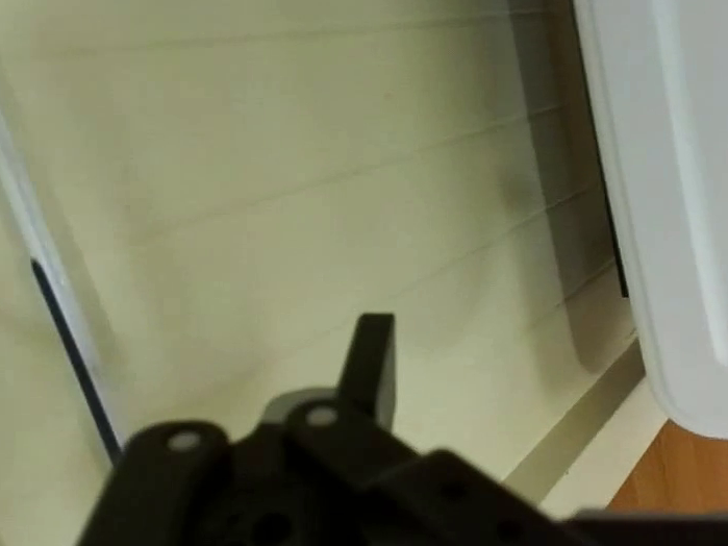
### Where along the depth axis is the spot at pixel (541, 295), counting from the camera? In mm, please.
approx. 612 mm

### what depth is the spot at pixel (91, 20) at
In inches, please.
approx. 13.4 in

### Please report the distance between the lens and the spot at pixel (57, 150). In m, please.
approx. 0.330 m

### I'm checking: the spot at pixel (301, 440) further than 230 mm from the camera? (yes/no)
no

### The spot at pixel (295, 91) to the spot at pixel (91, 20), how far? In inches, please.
approx. 4.5 in

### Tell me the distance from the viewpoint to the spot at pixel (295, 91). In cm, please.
approx. 42.2 cm

